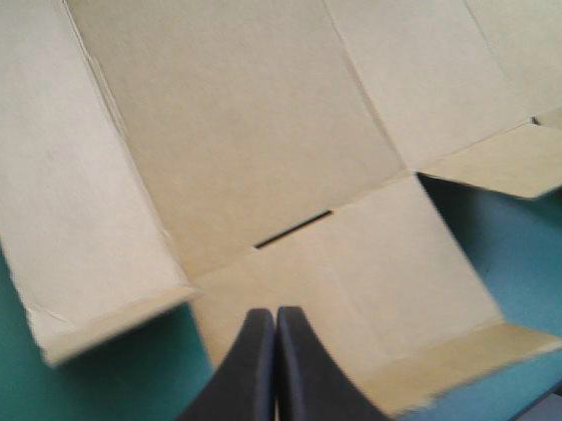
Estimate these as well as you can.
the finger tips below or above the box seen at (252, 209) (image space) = below
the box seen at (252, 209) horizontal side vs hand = left
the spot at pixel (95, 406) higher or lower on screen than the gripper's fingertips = lower
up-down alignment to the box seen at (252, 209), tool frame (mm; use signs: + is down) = 54
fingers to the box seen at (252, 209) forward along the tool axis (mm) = 243
